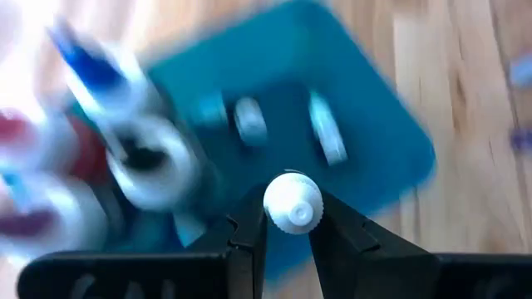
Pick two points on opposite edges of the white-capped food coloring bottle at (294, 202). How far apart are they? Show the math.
True span ≈ 1.6 cm
Edges: (271, 218), (317, 188)
Span in the image = √((317 - 271)² + (218 - 188)²) = 55 px
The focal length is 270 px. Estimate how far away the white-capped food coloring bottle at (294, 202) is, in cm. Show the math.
Distance = focal length · true span / span in the image = 270 · 1.6 / 55 = 7.9 cm
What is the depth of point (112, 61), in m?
0.111
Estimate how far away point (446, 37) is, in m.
0.223
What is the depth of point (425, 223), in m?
0.185
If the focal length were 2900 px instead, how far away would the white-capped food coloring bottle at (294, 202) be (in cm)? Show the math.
Distance = focal length · true span / span in the image = 2900 · 1.6 / 55 = 84.4 cm
